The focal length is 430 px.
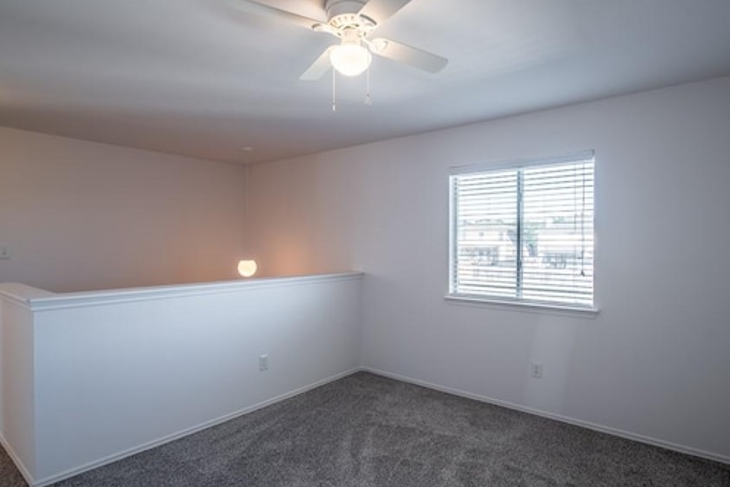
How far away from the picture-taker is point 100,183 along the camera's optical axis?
14.8 ft

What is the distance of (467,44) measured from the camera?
2.26 metres

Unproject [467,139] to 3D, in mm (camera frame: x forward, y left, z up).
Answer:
(3759, -907, 915)

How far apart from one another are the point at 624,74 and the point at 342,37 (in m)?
1.83

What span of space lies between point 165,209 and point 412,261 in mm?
2956

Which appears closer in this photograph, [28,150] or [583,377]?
[583,377]

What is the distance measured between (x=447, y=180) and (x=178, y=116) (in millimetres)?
2364

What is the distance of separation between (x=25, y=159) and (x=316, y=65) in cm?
348

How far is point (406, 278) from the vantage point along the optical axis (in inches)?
165

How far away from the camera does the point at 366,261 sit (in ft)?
14.7

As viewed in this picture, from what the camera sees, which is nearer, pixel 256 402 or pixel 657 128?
pixel 657 128

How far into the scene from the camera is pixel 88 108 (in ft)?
11.0

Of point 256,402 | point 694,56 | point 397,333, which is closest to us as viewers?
point 694,56

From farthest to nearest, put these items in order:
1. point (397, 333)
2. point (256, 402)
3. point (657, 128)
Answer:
point (397, 333) > point (256, 402) > point (657, 128)

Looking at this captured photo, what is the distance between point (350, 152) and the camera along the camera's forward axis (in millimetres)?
4626

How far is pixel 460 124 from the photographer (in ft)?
12.3

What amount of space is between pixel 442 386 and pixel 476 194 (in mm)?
1762

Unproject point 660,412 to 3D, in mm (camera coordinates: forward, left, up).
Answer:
(2830, -1984, -1135)

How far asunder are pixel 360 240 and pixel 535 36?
2.73 meters

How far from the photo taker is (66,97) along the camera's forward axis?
3112mm

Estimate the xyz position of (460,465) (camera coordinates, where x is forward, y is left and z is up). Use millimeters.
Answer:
(2588, -584, -1351)

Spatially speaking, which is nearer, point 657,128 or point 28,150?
point 657,128

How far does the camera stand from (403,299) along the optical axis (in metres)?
4.22
